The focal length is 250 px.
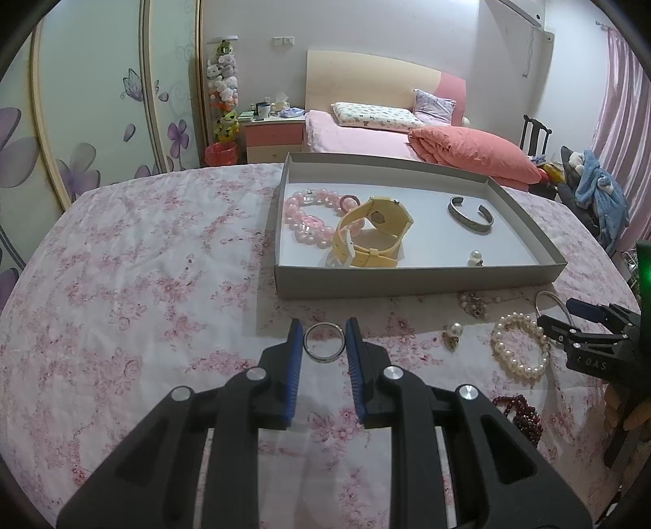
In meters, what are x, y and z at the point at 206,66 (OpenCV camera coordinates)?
(-0.901, -1.513, 1.288)

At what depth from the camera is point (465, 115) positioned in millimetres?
1850

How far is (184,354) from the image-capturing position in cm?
14.2

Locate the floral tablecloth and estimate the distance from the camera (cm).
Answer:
(122, 285), 17.4 cm

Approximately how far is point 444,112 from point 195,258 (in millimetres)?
2294

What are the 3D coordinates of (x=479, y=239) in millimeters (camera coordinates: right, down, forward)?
(183, -31, 255)

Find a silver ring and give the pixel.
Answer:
(324, 342)

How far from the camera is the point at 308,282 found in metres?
0.167

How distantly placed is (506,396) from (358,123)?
1.729 metres

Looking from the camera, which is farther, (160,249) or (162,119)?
(162,119)

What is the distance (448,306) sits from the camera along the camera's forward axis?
186 mm

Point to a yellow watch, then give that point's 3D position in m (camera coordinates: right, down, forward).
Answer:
(374,232), at (0.049, -0.033, 0.243)

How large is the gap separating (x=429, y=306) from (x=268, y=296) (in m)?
0.126

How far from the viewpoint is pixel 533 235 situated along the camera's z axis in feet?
0.811

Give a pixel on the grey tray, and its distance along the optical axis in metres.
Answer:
[407, 280], 0.174 metres

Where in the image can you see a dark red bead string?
(521, 410)

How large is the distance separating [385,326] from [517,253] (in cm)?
21.8

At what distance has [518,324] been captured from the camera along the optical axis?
0.567 feet

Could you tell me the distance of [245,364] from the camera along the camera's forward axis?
144mm

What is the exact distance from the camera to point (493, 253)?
238mm

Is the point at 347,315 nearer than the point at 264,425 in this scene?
No

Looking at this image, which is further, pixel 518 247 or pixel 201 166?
pixel 201 166

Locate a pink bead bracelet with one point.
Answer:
(301, 216)
